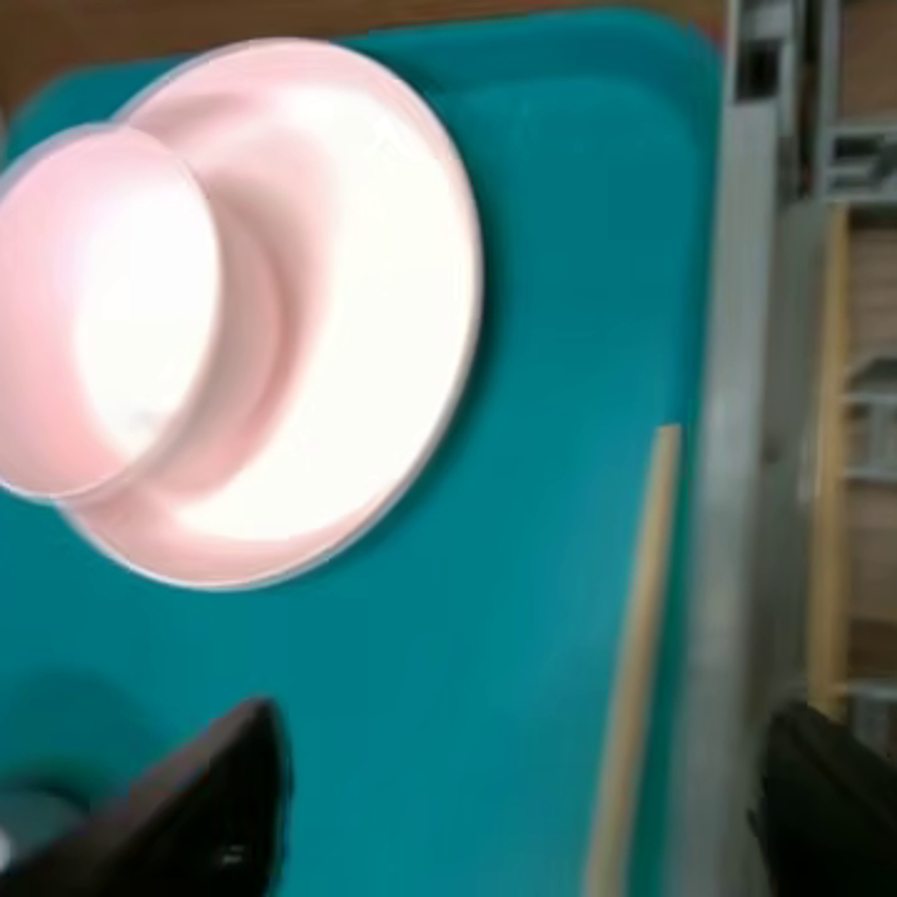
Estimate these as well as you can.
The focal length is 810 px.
if the hand moves 8.1 inches straight ahead, does it still fall short of the thin wooden chopstick at 654,551
True or false? Answer: False
Give the straight-line distance between the pale pink plate at 315,148 and the tool tip. Measure in inches. Just the number. Answer: 9.4
How much farther forward along the gripper's axis is the teal tray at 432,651 than the fingertips? Measure in inches. Just the number. Answer: 5.0
